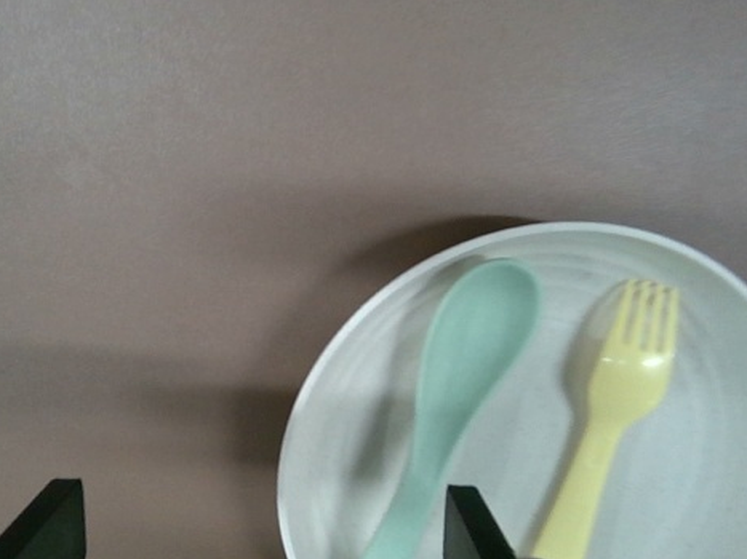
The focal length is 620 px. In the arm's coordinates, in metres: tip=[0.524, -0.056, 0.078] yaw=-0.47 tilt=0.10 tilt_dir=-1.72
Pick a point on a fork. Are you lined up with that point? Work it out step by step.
Fork: pixel (611, 406)
Where the gripper would land: (271, 406)
Gap right in the image ≈ 0.130 m
Gap up in the image ≈ 0.000 m
Image right, in the arm's axes = (cos(yaw), sin(yaw)) = (cos(-0.47), sin(-0.47)) = (0.892, -0.453)
Image up, in the arm's axes = (-sin(yaw), cos(yaw)) = (0.453, 0.892)
Move = gap right × image right + gap up × image up = 0.130 × (0.892, -0.453) + 0.000 × (0.453, 0.892) = (0.116, -0.059) m
New position = tip + move = (0.524, -0.056) + (0.116, -0.059) = (0.640, -0.115) m
Distance to move = √(0.116² + (-0.059)²) = 0.130 m
Lined up (within 0.02 m)? 0.130 ≥ 0.02, so no
